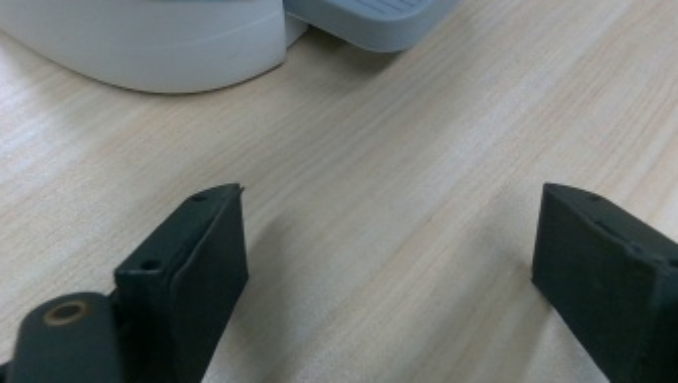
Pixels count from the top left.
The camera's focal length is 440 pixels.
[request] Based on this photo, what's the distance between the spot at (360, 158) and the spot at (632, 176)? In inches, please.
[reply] Around 3.1 inches
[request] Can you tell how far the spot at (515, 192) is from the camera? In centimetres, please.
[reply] Around 12.0 centimetres
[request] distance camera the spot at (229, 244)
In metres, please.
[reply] Around 0.084 metres
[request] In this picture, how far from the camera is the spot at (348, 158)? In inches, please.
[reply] Around 4.9 inches
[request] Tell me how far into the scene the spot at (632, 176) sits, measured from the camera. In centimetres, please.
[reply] Around 12.1 centimetres
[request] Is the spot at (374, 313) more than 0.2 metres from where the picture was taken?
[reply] No
